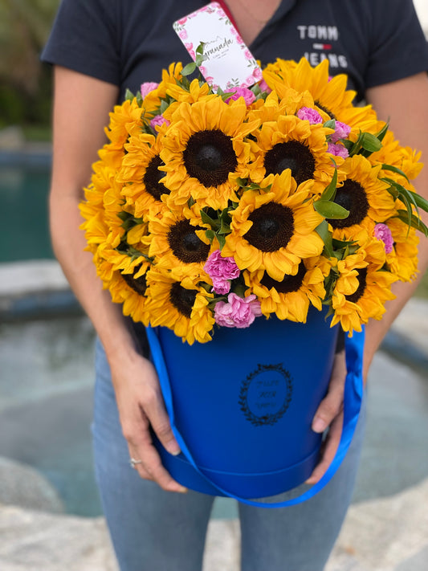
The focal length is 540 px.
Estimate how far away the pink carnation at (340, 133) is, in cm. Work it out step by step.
Endpoints: (339, 121), (333, 143)
Actual size ≈ 2.9 cm
Apparent size = √((339 − 333)² + (143 − 121)²) = 23 px
Depth = focal length × actual size ÷ apparent size = 540 × 2.9 ÷ 23 = 68.1 cm
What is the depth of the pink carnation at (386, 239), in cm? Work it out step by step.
Endpoints: (375, 225), (392, 250)
Actual size ≈ 4.1 cm
Apparent size = √((392 − 375)² + (250 − 225)²) = 30 px
Depth = focal length × actual size ÷ apparent size = 540 × 4.1 ÷ 30 = 73.8 cm
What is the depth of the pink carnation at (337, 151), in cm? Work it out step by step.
Endpoints: (327, 146), (348, 153)
Actual size ≈ 2.8 cm
Apparent size = √((348 − 327)² + (153 − 146)²) = 22 px
Depth = focal length × actual size ÷ apparent size = 540 × 2.8 ÷ 22 = 68.7 cm
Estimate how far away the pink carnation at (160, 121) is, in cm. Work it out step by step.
Endpoints: (150, 125), (168, 121)
Actual size ≈ 2.4 cm
Apparent size = √((168 − 150)² + (125 − 121)²) = 18 px
Depth = focal length × actual size ÷ apparent size = 540 × 2.4 ÷ 18 = 72.0 cm
